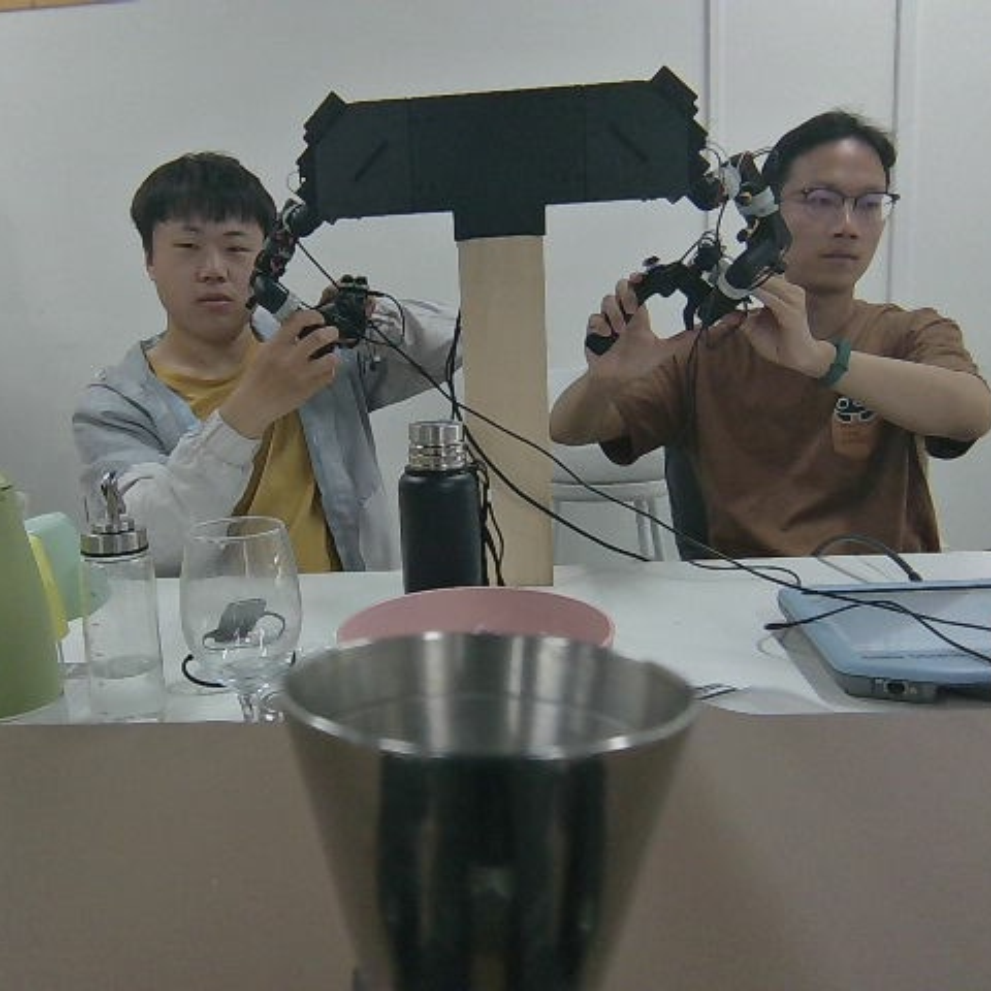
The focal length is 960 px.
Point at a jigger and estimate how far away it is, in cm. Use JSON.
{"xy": [486, 773], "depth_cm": 18.3}
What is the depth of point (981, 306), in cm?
230.9
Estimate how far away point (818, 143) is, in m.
1.406
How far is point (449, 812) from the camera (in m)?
0.187
